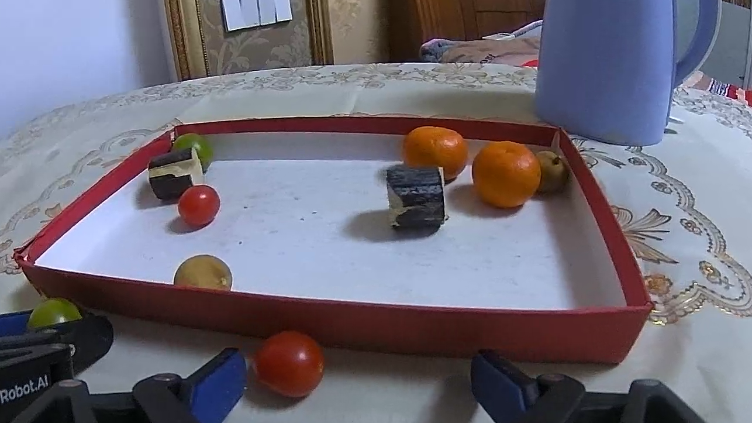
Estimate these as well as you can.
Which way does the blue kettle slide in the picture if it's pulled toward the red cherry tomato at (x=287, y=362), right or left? left
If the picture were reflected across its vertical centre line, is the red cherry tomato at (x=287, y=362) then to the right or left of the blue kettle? right
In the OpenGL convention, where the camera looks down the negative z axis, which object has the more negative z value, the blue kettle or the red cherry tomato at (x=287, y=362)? the blue kettle
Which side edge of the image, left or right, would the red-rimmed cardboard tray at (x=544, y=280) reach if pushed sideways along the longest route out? left
